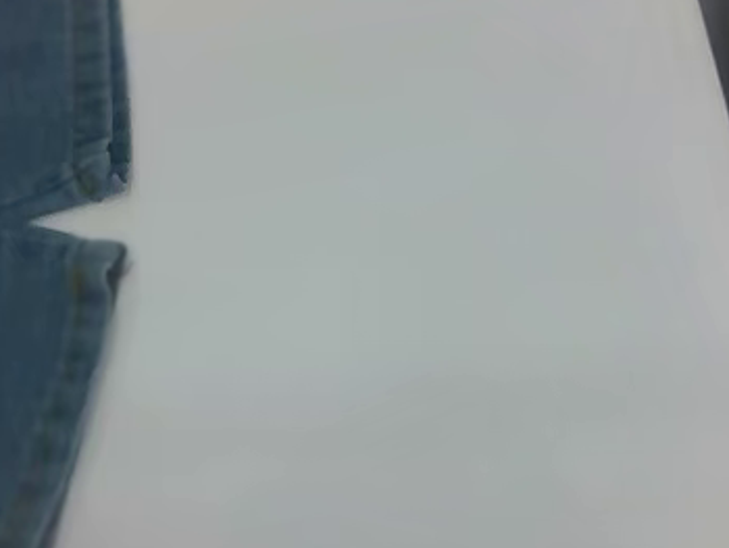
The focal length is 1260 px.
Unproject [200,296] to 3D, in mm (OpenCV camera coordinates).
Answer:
(-62, 9, 482)

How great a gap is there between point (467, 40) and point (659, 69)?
3.22 inches

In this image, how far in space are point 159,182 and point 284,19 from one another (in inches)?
4.09

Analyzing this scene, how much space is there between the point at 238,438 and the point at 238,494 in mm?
22

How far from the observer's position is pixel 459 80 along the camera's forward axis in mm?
545

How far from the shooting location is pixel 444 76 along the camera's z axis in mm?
547

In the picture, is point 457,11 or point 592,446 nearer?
point 592,446

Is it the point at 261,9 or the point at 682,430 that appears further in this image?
the point at 261,9

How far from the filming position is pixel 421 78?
54.6 cm

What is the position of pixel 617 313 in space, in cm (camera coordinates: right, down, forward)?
(9.4, 1.5, 47.4)

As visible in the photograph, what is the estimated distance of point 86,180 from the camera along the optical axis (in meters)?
0.515

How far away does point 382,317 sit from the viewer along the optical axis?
47.5 centimetres

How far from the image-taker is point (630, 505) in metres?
0.428

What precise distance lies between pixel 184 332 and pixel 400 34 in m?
0.175

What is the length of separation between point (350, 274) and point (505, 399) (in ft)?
0.258

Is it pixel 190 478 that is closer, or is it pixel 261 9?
pixel 190 478

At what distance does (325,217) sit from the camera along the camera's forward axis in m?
0.503

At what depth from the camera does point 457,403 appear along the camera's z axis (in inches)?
17.84

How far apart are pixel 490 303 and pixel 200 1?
8.09 inches

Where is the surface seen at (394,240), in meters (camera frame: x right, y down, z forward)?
(0.012, -0.013, 0.496)

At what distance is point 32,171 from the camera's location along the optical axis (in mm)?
519
